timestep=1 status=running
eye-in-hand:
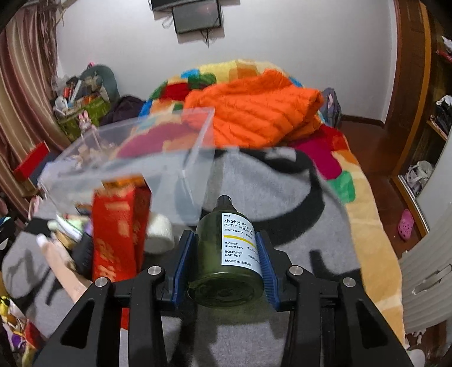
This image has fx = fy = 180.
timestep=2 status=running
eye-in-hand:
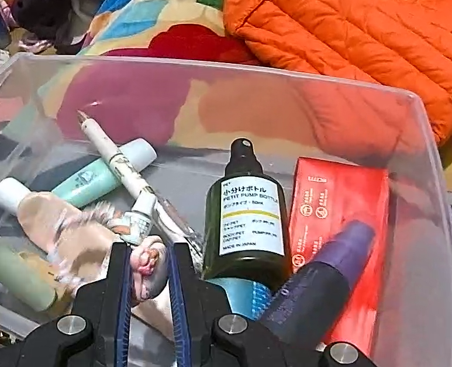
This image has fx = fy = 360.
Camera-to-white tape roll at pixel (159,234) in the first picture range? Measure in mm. Approximately 143 millimeters.
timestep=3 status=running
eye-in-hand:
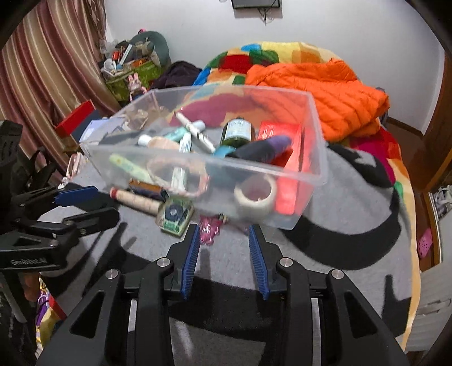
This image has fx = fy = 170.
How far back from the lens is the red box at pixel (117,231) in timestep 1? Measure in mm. Approximately 123 millimeters.
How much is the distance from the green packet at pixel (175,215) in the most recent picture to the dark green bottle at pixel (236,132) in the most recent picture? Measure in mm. Approximately 105 millimeters.
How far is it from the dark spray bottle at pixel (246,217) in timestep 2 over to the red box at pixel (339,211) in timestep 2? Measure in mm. Approximately 58 millimeters.
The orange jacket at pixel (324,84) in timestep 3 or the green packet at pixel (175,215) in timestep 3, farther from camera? The orange jacket.
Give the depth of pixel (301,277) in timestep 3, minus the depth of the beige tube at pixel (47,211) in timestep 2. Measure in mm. -122 millimeters.
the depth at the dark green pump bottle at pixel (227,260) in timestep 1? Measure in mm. Approximately 86 millimeters.
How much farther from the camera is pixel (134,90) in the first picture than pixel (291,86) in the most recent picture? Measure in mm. 1149 millimeters.
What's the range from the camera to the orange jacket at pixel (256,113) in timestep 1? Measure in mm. Approximately 471 millimeters.
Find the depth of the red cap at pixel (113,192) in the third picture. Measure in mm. Approximately 187 millimeters.
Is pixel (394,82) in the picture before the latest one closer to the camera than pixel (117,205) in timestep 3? No.
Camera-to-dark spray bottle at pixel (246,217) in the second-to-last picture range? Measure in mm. Approximately 158 millimeters.
